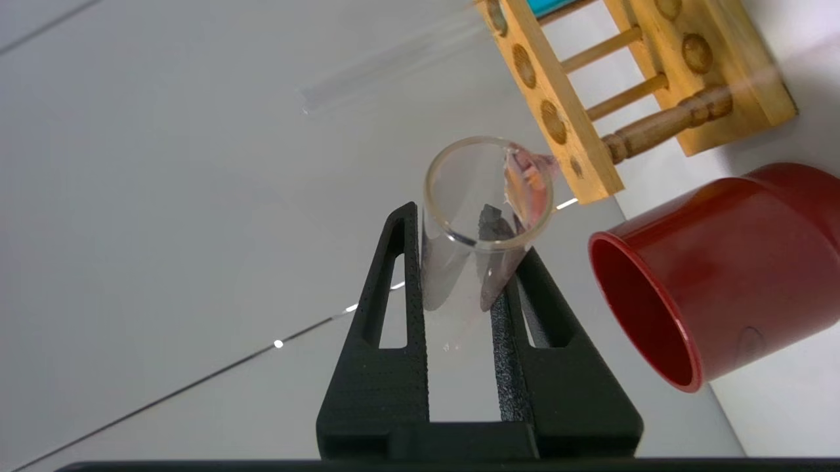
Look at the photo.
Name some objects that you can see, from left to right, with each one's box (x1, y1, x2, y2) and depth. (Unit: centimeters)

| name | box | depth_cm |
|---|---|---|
| wooden test tube rack | [476, 0, 797, 203] | 19.5 |
| red plastic cup | [589, 163, 840, 392] | 16.7 |

